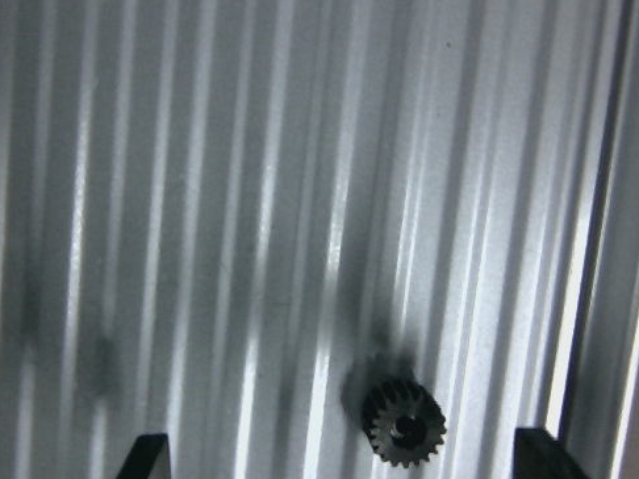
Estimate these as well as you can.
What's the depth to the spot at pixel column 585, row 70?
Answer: 17.3 centimetres.
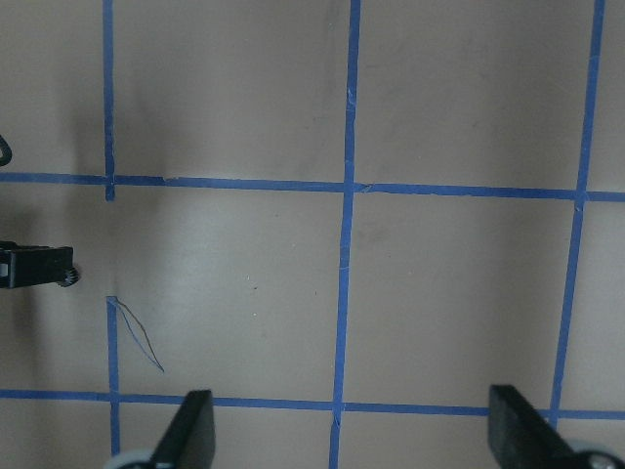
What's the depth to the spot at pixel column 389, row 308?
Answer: 48.6 centimetres.
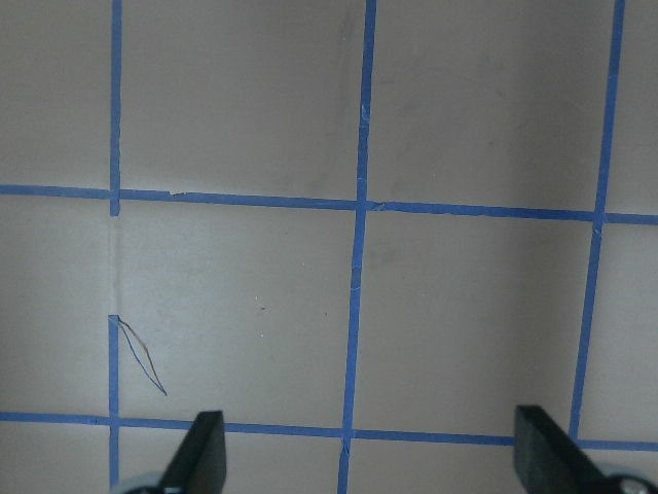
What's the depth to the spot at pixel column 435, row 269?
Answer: 48.6 centimetres.
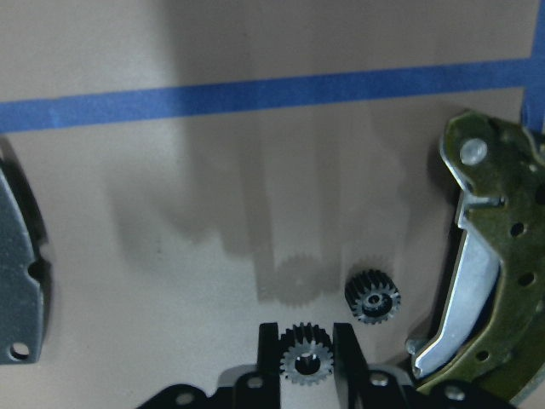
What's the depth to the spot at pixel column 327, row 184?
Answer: 15.2 centimetres.
